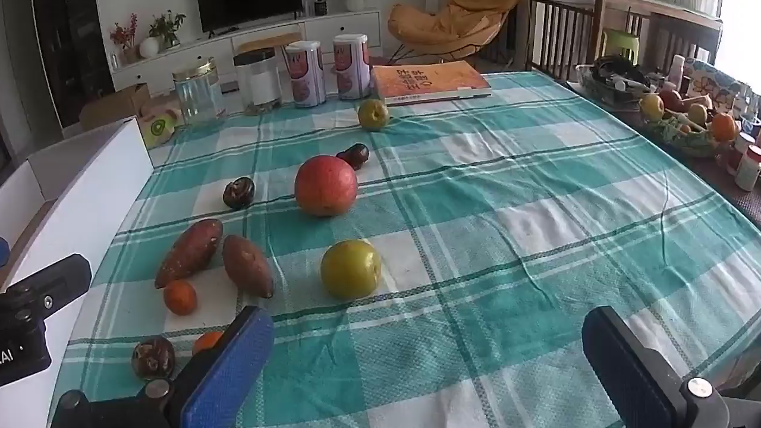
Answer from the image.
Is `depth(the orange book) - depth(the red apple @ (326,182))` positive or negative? positive
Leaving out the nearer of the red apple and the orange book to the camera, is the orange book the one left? yes
